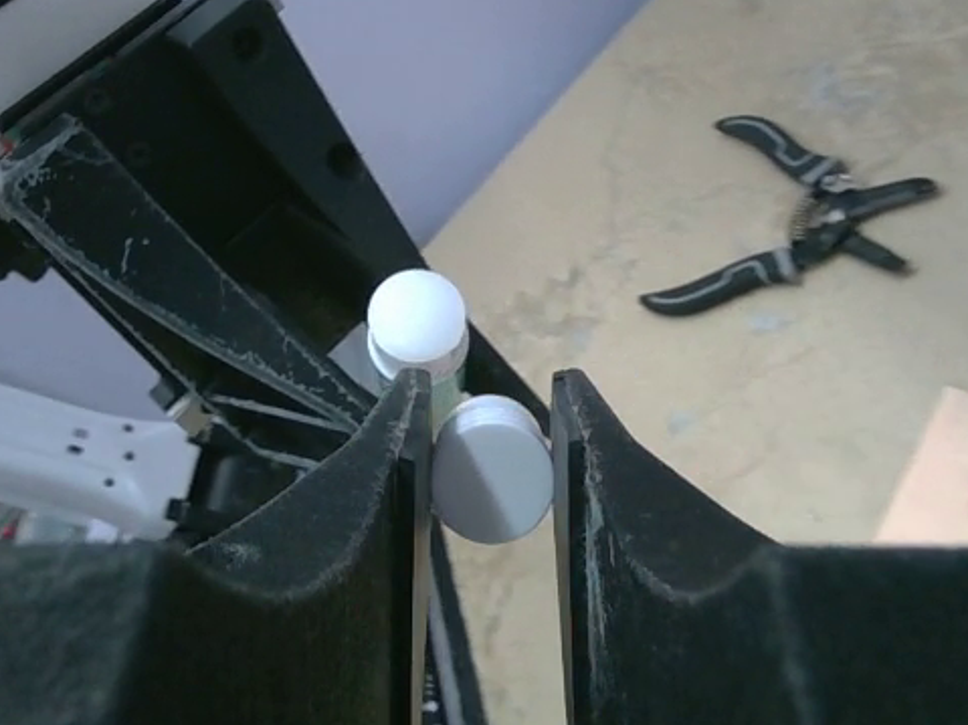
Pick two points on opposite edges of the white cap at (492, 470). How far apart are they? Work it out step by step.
Actual size ≈ 2.3 cm
Opposite edges: (492, 396), (492, 542)
Size in the image = 542 - 396 = 146 px
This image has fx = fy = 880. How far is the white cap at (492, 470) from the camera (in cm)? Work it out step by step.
Depth = focal length × actual size / size in the image = 880 × 2.3 / 146 = 13.9 cm
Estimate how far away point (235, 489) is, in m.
0.530
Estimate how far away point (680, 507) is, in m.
0.098
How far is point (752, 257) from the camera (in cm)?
47.3
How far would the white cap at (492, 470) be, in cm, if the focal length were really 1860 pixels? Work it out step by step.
Depth = focal length × actual size / size in the image = 1860 × 2.3 / 146 = 29.3 cm
